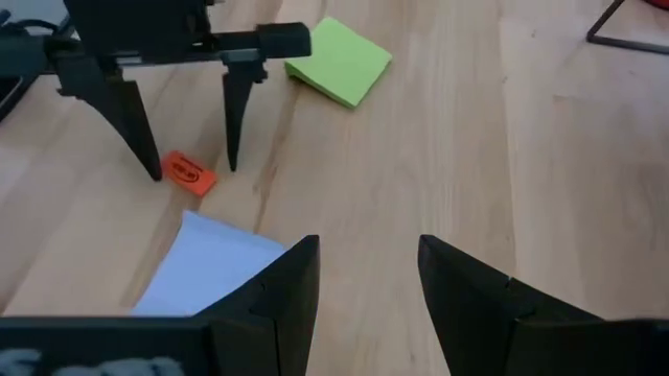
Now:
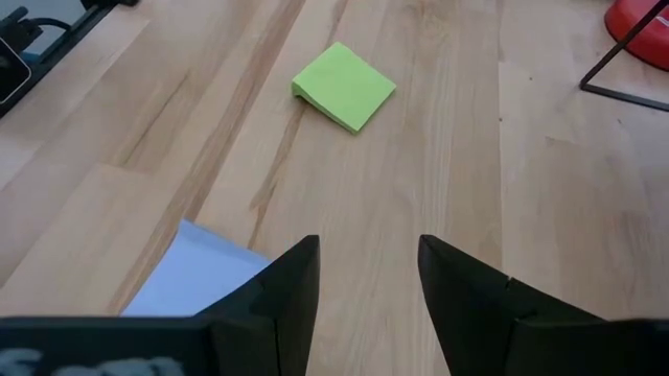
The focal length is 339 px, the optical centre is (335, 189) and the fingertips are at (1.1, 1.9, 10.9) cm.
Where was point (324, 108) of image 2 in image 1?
[320, 86]
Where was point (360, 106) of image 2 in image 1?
[356, 80]
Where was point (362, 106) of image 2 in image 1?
[358, 80]
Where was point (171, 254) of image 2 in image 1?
[178, 245]
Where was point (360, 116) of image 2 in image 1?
[357, 91]
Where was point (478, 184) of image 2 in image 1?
[484, 149]
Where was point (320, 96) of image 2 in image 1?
[315, 75]
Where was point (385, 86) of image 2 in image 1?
[381, 57]
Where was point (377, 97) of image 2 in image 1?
[374, 70]
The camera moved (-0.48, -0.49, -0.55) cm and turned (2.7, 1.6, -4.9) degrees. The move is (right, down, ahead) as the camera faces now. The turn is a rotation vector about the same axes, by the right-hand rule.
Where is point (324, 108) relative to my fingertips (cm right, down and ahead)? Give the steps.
Same point in image 1: (320, 86)
Lens distortion: small
Without the rotation = (320, 86) rotated by (-2.7, -1.6, 4.9) degrees = (319, 102)
Disparity in y = 102 - 108 = -6 px, too small to triangulate
Estimated depth ~ 30.5 cm
Right of the camera = (x - centre x) * depth / focal length = (324 - 335) * 30.5 / 339 = -1.0 cm
Down from the camera = (y - centre y) * depth / focal length = (108 - 189) * 30.5 / 339 = -7.3 cm
From the fingertips = (right, down, depth) - fingertips = (-1.0, -7.3, 30.5) - (1.1, 1.9, 10.9) = (-2.1, -9.2, 19.6) cm
Would the fingertips close on that exact spot? no
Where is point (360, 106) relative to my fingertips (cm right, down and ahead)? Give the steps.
Same point in image 1: (356, 80)
Lens distortion: small
Without the rotation = (356, 80) rotated by (-2.7, -1.6, 4.9) degrees = (355, 99)
Disparity in y = 99 - 106 = -7 px, too small to triangulate
Estimated depth ~ 31.4 cm
Right of the camera = (x - centre x) * depth / focal length = (360 - 335) * 31.4 / 339 = 2.3 cm
Down from the camera = (y - centre y) * depth / focal length = (106 - 189) * 31.4 / 339 = -7.7 cm
From the fingertips = (right, down, depth) - fingertips = (2.3, -7.7, 31.4) - (1.1, 1.9, 10.9) = (1.2, -9.6, 20.5) cm
Would the fingertips close on that exact spot? no
